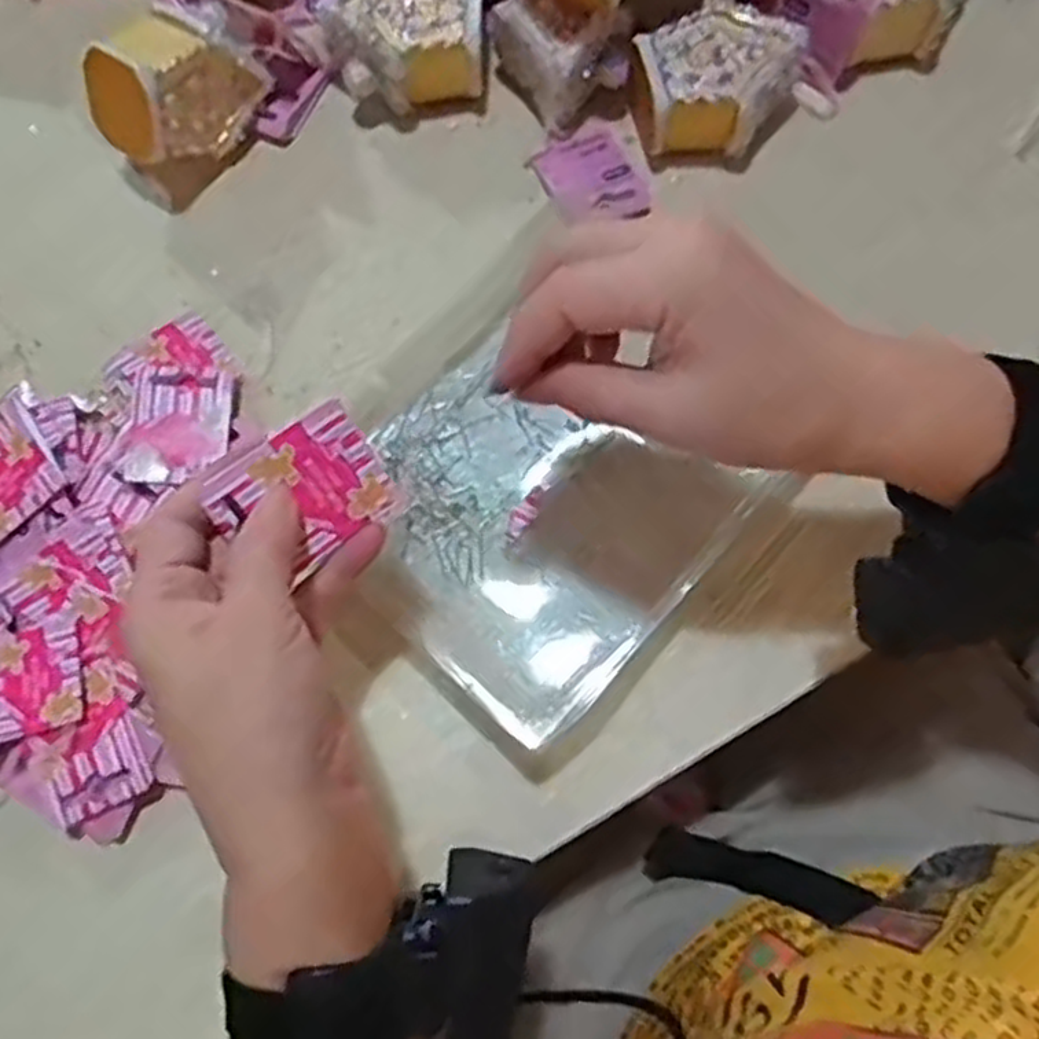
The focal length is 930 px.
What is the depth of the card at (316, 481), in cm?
33.4
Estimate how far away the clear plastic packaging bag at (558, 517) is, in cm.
43.6
